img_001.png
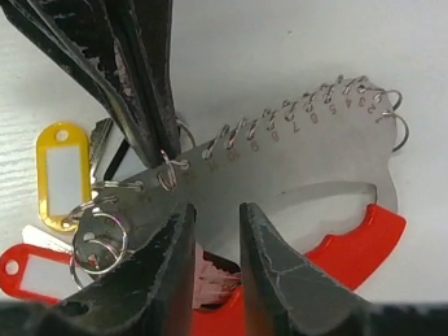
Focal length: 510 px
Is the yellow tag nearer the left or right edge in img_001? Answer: Left
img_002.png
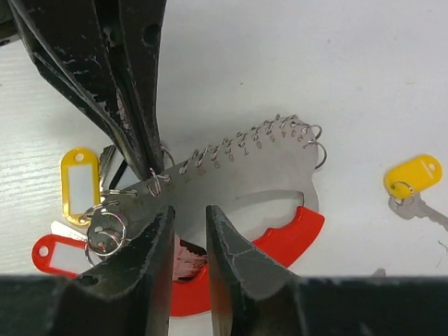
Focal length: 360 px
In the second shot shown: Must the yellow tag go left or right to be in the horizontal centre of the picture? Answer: Right
